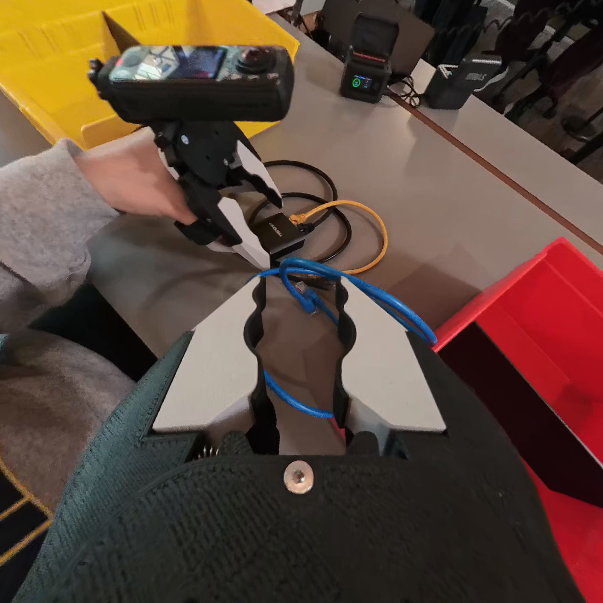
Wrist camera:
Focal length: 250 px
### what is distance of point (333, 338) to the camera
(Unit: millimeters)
294

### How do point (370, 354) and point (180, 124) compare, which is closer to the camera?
point (370, 354)

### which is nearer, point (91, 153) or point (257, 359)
point (257, 359)

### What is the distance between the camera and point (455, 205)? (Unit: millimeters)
405

